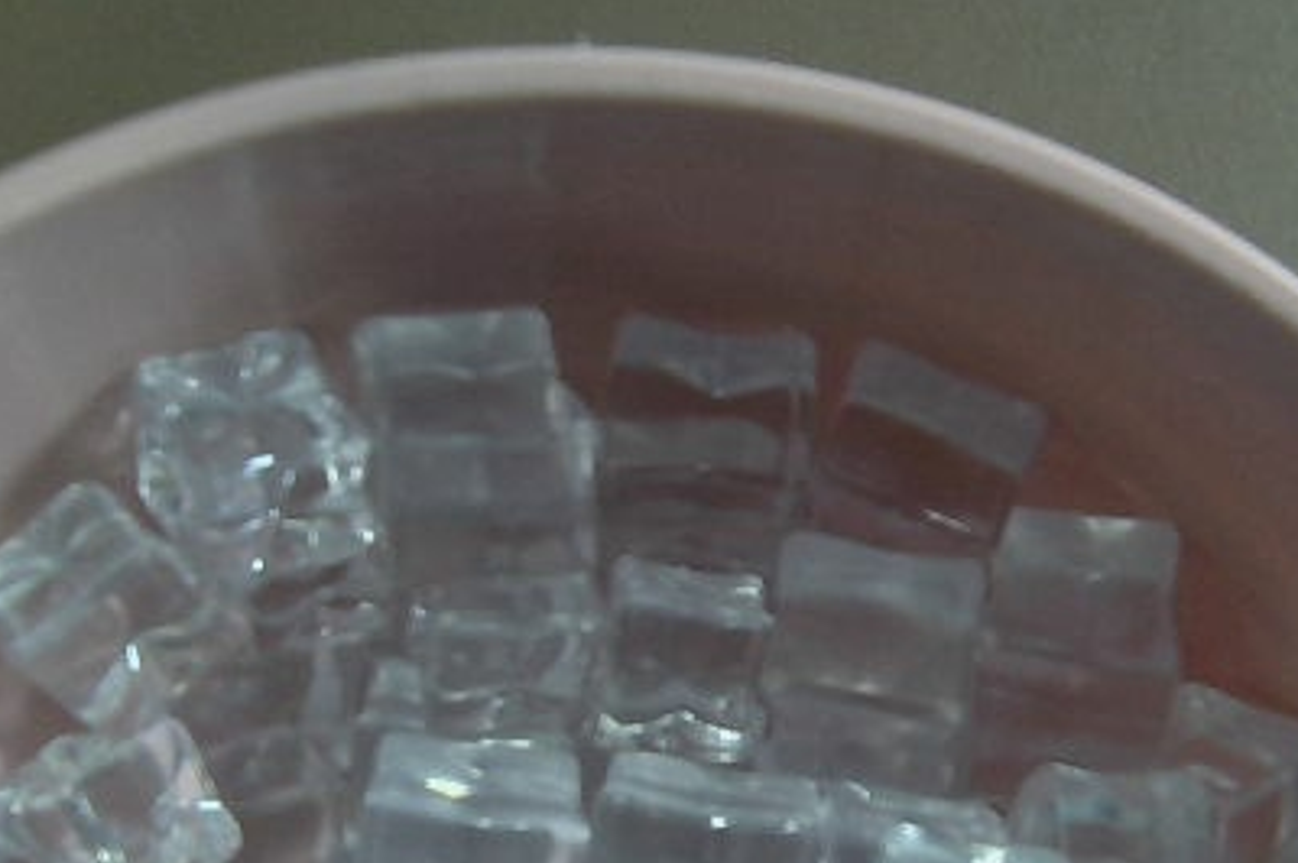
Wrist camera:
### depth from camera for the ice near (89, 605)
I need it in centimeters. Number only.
15.8

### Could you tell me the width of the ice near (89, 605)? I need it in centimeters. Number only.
2.2

